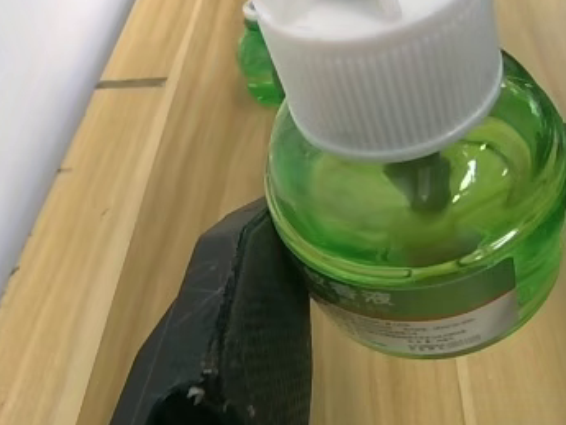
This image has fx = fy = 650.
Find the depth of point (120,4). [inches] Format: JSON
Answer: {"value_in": 19.2}
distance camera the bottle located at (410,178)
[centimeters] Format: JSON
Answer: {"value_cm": 7.3}
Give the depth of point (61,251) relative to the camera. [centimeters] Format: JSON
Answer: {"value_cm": 33.6}
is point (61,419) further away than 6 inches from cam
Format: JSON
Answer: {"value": true}
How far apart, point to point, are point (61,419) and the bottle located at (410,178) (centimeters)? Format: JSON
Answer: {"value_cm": 24.3}
